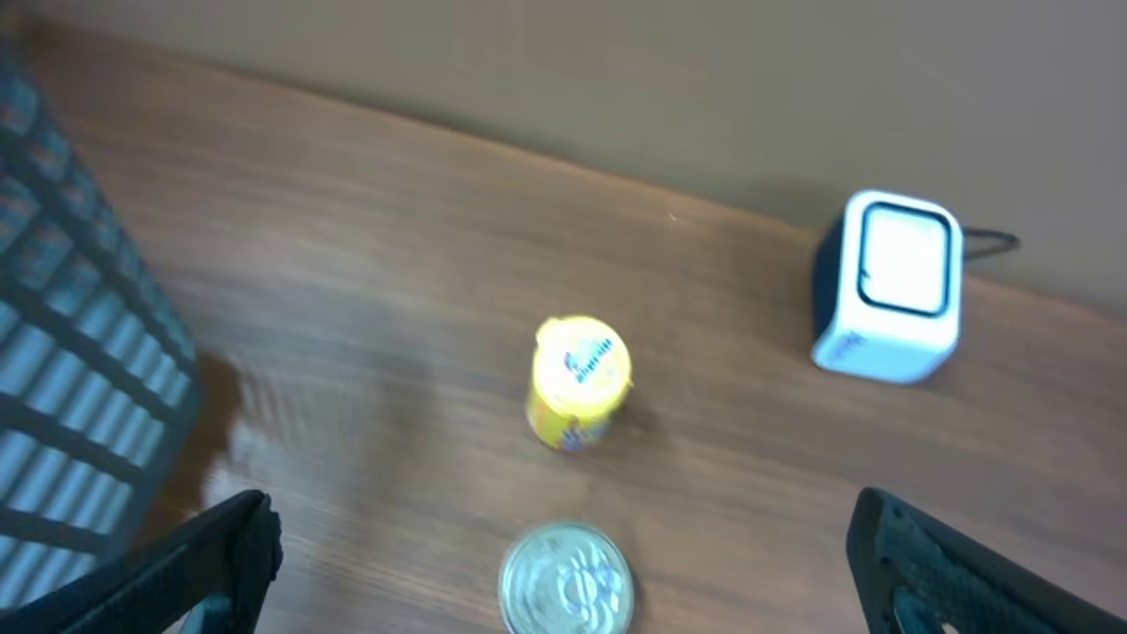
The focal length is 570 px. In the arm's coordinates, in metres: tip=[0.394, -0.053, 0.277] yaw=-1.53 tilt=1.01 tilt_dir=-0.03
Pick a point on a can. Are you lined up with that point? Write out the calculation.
Can: at (566, 587)
Spot straight below the gripper: (508, 618)
Error right in the image ≈ 0.033 m
Error up in the image ≈ 0.017 m
Image right, in the arm's axes = (cos(yaw), sin(yaw)) = (cos(-1.53), sin(-1.53)) = (0.041, -0.999)
Image up, in the arm's axes = (-sin(yaw), cos(yaw)) = (0.999, 0.041)
Move = error right * image right + error up * image up = 0.033 * (0.041, -0.999) + 0.017 * (0.999, 0.041) = (0.018, -0.032) m
Target = tip + move = (0.394, -0.053) + (0.018, -0.032) = (0.412, -0.085) m
Distance to move = sqrt(0.018^2 + (-0.032)^2) = 0.037 m
Lined up (within 0.02 m)? 0.037 >= 0.02, so no
